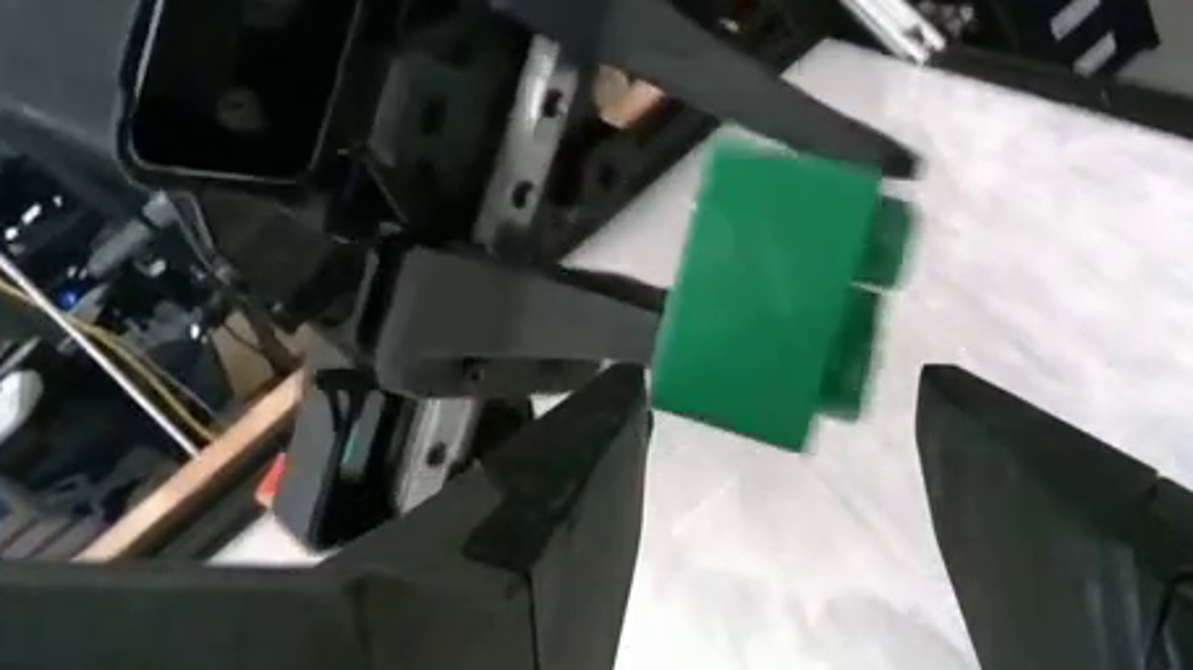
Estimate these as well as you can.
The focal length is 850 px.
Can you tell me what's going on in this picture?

Two dark gripper fingers at the bottom edge point toward a flat green object held by another black gripper above a white surface, with cables and equipment in the cluttered background.

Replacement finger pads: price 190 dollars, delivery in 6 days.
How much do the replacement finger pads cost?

190 dollars

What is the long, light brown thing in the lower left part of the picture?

It looks like a strip or bar of wood.

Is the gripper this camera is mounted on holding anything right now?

No, its fingers are open with nothing between them.

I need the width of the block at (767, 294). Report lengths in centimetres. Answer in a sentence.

In reality, the block at (767, 294) is 2.4 centimeters wide.

